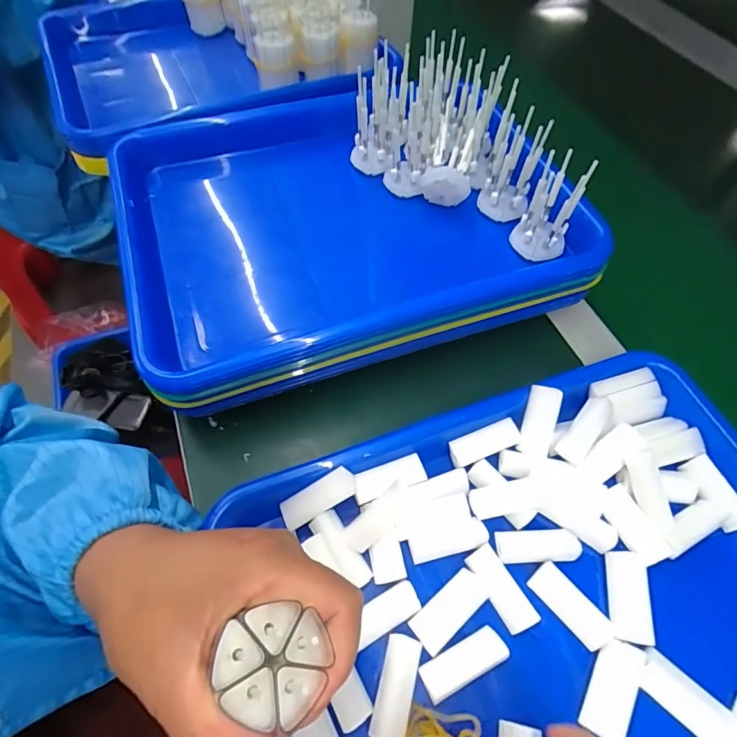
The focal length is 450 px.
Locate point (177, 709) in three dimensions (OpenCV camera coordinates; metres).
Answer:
(-0.067, 0.120, 0.158)

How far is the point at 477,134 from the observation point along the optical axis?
35.2cm

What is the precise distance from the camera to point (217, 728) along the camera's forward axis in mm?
154

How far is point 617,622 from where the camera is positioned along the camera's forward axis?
0.245m

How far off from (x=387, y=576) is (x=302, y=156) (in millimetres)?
355

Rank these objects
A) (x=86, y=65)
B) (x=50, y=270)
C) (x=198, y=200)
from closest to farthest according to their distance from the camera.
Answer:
(x=198, y=200) → (x=86, y=65) → (x=50, y=270)

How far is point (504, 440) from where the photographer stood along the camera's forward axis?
0.296 m

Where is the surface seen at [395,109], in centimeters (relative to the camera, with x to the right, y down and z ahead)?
(2.2, -21.4, 37.2)

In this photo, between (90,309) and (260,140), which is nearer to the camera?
(260,140)

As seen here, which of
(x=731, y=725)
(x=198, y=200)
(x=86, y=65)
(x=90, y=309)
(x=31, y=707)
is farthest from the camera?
(x=90, y=309)

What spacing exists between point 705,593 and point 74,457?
38.5cm

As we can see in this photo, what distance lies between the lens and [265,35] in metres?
0.405

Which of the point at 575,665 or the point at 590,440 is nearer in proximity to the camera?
the point at 575,665

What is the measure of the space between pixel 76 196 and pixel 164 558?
918mm

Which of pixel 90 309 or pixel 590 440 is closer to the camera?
pixel 590 440

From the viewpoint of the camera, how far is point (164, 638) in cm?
16.4

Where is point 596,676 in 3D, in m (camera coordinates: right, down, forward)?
(0.120, 0.162, 0.237)

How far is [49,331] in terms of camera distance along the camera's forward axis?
1.018 metres

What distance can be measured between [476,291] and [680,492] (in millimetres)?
184

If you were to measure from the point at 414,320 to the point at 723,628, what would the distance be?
27.1cm

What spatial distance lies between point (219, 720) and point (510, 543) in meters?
0.179

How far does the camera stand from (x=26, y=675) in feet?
0.628

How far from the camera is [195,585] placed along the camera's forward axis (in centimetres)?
17.1
